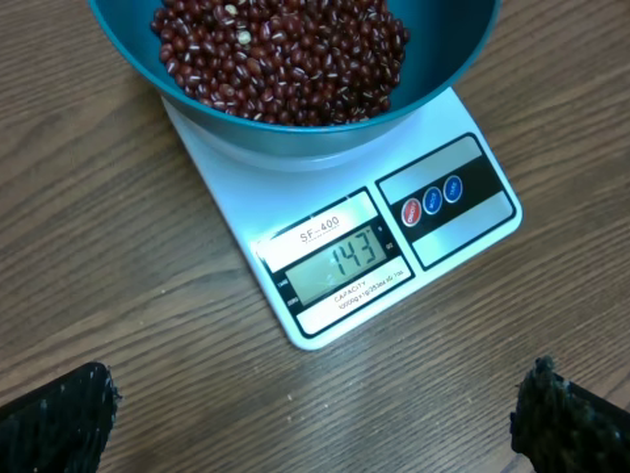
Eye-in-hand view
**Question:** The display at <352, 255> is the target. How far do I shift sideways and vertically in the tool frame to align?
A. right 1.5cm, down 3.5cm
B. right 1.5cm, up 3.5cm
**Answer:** A. right 1.5cm, down 3.5cm

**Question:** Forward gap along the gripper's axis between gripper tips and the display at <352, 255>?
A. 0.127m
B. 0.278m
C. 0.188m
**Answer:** A. 0.127m

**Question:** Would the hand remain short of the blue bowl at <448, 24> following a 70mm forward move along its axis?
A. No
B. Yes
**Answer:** B. Yes

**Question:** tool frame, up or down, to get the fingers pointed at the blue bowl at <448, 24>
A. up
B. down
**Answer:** A. up

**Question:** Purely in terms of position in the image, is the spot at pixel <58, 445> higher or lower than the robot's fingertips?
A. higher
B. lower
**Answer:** B. lower

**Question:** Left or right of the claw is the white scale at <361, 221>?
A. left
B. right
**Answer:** B. right

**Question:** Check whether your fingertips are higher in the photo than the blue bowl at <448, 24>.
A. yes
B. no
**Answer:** B. no

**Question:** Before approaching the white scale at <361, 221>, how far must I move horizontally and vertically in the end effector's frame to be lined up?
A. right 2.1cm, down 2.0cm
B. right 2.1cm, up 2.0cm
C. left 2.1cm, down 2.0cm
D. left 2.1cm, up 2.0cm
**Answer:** A. right 2.1cm, down 2.0cm

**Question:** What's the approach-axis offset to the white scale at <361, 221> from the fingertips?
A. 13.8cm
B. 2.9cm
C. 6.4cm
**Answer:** A. 13.8cm

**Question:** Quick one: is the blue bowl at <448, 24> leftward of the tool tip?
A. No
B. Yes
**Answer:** A. No

